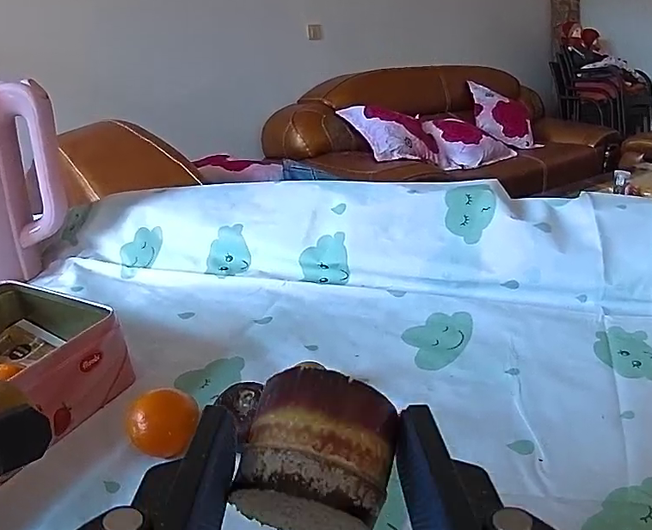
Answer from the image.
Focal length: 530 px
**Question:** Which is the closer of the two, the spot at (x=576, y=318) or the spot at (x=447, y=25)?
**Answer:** spot at (x=576, y=318)

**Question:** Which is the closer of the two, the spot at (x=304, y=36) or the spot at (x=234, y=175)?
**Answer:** spot at (x=234, y=175)

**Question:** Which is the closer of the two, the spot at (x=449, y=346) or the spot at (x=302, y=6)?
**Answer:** spot at (x=449, y=346)

